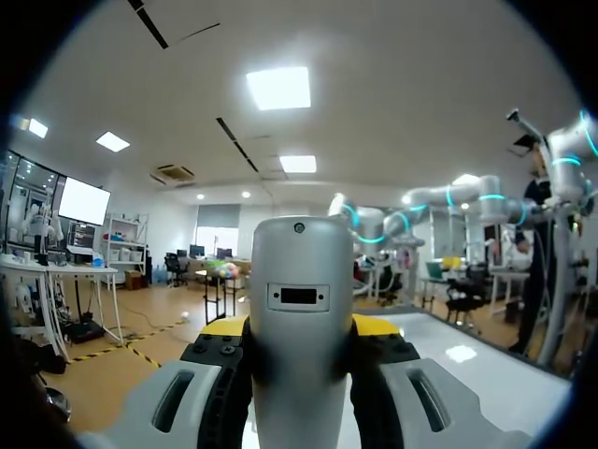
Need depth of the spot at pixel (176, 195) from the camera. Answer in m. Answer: 4.6 metres from the camera.
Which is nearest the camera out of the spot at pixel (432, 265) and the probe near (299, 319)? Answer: It looks like the probe near (299, 319) is nearer.
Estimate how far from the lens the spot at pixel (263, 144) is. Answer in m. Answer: That's 2.8 metres.
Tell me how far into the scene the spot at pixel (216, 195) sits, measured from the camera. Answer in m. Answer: The depth is 4.8 metres.
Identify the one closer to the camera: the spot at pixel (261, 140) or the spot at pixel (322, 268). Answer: I'd say the spot at pixel (322, 268).
